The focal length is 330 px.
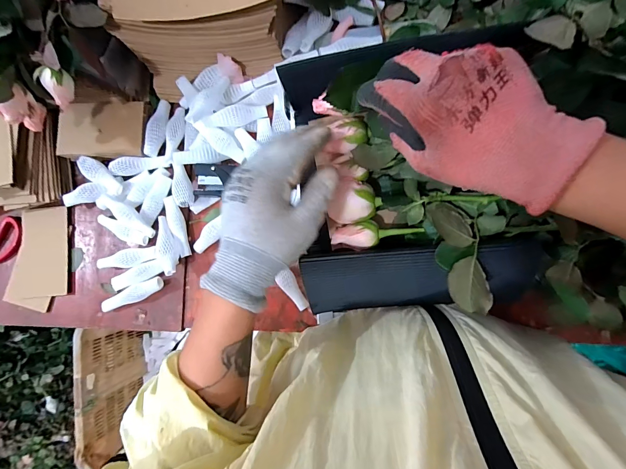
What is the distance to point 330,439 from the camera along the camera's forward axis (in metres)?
0.199

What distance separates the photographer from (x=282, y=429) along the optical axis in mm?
202

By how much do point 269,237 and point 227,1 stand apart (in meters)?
0.316

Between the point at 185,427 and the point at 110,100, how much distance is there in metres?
0.484

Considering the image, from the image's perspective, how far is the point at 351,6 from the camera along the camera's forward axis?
1.622ft

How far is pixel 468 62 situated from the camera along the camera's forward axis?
186mm

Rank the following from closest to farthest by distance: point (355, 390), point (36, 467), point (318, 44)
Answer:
point (355, 390) < point (318, 44) < point (36, 467)

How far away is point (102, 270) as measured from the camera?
1.651 ft

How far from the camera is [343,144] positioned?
30.9 cm

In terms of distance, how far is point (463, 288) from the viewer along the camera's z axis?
0.257m

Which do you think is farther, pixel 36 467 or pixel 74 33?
pixel 36 467

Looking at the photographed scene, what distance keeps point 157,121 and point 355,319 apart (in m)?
0.414

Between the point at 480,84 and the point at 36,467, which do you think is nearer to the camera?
the point at 480,84

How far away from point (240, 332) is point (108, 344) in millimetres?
1124

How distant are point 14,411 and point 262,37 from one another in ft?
6.057

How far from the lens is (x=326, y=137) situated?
26.7 centimetres

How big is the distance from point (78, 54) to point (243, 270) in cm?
37.6

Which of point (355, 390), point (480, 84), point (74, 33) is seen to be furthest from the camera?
point (74, 33)

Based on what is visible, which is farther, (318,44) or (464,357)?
(318,44)

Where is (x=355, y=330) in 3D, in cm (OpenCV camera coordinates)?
(4.4, 9.8, 33.2)

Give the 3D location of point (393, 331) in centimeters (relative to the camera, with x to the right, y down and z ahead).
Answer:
(7.1, 8.5, 28.7)

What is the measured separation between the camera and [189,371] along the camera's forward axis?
25.4 cm

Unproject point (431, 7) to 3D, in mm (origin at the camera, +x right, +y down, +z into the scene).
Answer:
(174, -333, 479)
